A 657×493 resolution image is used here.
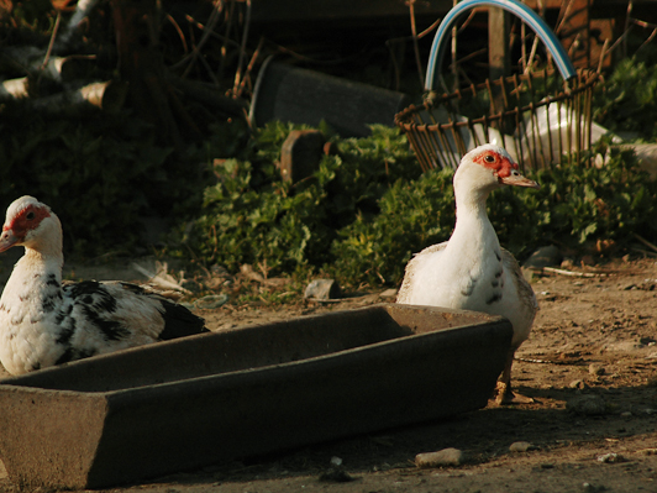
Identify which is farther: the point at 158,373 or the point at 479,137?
the point at 479,137

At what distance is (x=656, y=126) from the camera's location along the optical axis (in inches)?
544

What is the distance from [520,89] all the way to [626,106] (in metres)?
1.86

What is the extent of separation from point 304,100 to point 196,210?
1.81 m

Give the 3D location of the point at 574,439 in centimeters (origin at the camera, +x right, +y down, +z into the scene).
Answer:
(98, 77, 619)

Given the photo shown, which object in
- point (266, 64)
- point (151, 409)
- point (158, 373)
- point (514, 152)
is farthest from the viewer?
point (266, 64)

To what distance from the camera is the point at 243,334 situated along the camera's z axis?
7094mm

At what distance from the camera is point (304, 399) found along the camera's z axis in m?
5.80

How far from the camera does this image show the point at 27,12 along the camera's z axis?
15.5m

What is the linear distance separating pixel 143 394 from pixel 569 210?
703 centimetres

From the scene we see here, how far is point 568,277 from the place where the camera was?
1110cm

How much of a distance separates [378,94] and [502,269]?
312 inches

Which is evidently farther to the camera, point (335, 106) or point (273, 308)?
point (335, 106)

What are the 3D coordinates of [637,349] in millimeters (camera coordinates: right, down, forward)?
(1713, 567, 8587)

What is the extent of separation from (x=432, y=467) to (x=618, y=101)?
9.12m

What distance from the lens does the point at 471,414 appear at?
23.0 feet

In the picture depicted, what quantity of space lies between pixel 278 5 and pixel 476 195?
992cm

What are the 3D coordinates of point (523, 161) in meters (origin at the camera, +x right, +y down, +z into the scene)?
(1.54, -0.67, 12.25)

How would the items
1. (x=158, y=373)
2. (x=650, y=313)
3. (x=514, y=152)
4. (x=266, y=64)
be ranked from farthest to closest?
1. (x=266, y=64)
2. (x=514, y=152)
3. (x=650, y=313)
4. (x=158, y=373)

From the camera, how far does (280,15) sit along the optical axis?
16.8m

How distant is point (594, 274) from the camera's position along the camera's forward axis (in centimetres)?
1107

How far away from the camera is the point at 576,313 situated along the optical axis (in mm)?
9836

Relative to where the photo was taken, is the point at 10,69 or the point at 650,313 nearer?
the point at 650,313
